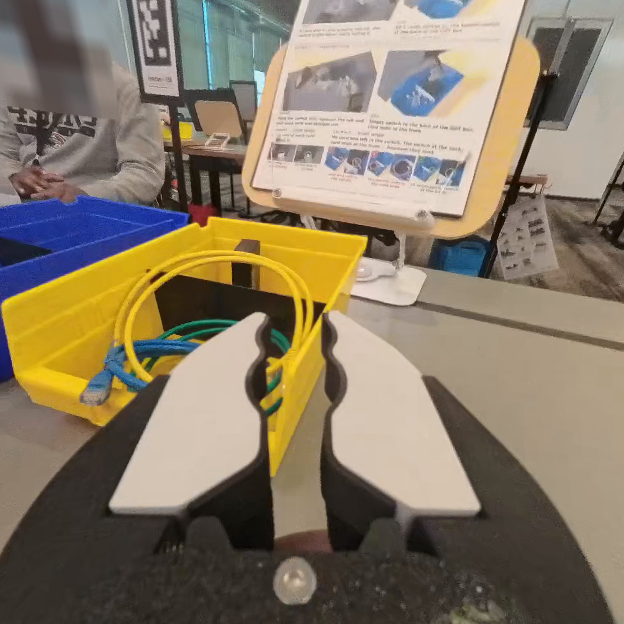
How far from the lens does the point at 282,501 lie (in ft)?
0.73

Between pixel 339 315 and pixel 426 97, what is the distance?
0.43 meters

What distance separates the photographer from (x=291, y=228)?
1.446 ft

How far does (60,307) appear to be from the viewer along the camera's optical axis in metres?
0.26

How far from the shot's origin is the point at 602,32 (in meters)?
1.30

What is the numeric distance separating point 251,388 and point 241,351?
1.5cm

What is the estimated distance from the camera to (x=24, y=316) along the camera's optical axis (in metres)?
0.24

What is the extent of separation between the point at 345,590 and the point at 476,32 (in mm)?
568

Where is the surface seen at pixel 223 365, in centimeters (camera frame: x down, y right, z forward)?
(1.6, -2.5, 9.5)

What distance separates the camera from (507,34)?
0.43 metres

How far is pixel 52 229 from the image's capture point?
19.71 inches

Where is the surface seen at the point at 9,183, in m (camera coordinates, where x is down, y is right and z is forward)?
(-0.280, -0.681, 0.775)

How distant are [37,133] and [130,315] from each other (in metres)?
1.18

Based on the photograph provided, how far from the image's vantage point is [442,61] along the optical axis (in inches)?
17.72

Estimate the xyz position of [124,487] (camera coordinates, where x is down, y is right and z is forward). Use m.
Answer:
(0.034, -0.036, 0.061)

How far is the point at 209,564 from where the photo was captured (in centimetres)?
4.7

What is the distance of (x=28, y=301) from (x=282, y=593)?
0.28 m

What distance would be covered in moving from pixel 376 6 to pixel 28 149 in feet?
3.75
